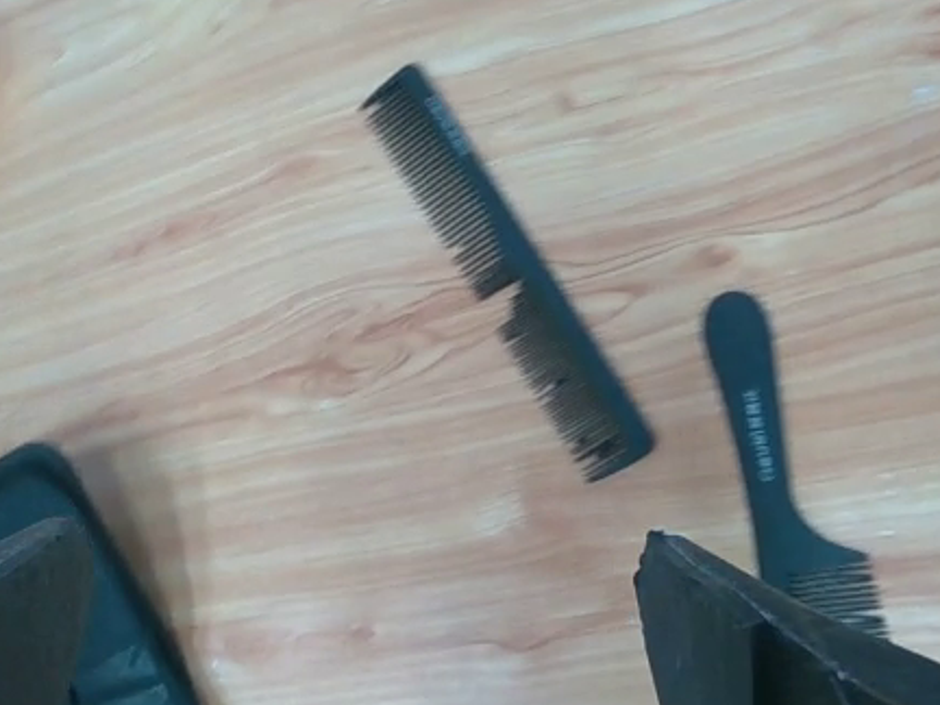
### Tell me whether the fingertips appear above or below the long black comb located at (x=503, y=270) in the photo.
below

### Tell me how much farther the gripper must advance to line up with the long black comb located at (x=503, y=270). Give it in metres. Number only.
0.186

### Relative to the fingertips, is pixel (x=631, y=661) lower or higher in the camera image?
lower

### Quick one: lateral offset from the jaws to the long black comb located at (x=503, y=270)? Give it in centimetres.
4.5 right

